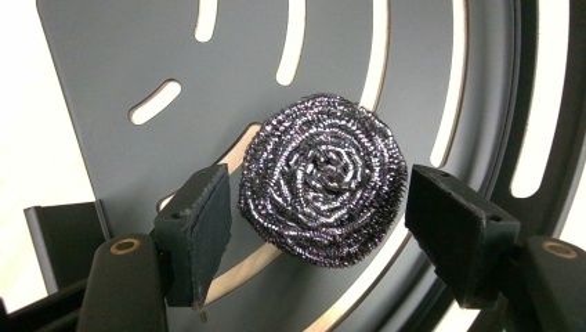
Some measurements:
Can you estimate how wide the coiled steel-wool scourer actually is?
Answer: roughly 4.6 cm
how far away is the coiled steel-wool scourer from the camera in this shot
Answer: Its depth is about 8.2 cm.
